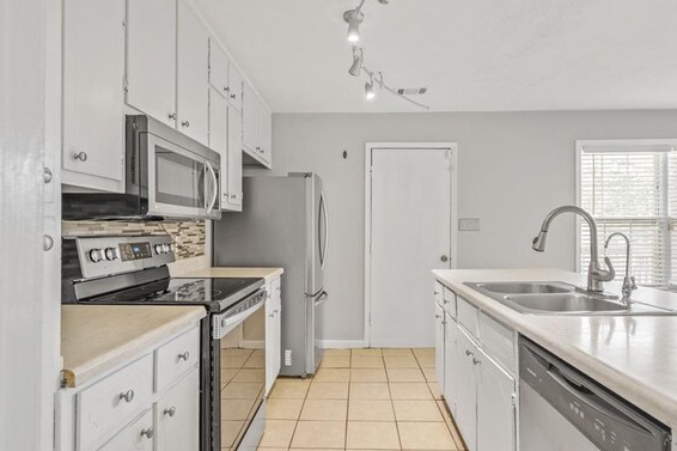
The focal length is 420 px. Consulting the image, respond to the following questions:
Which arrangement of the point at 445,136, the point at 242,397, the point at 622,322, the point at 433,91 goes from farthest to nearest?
the point at 445,136 → the point at 433,91 → the point at 242,397 → the point at 622,322

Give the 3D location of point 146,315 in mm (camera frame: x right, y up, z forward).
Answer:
(-658, -308, 1460)

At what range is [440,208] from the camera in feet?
13.8

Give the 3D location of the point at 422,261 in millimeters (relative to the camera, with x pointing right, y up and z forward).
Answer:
(849, -361, 4209)

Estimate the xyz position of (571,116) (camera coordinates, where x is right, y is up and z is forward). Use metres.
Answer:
(2.34, 1.09, 4.19)

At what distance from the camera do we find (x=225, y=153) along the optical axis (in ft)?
9.17

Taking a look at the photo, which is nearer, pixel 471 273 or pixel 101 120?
pixel 101 120

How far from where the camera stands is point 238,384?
1.90 meters

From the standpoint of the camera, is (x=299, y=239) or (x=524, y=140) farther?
(x=524, y=140)

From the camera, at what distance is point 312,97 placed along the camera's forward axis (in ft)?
12.4

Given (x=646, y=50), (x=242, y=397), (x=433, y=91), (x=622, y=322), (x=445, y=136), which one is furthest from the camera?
(x=445, y=136)

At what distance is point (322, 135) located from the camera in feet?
14.0

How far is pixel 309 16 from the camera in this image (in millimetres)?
2335

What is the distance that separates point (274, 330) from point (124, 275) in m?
1.28

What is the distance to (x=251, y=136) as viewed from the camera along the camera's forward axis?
11.4ft

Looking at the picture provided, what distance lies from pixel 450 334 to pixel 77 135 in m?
2.06

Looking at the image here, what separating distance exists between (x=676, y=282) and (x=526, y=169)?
1869 mm

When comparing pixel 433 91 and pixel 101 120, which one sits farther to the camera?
pixel 433 91

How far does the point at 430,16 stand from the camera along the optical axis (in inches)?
91.7

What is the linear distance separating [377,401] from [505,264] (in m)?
2.07

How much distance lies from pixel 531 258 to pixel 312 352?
2.38m

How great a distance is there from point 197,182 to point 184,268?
982 mm

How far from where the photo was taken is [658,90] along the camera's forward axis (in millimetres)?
3548
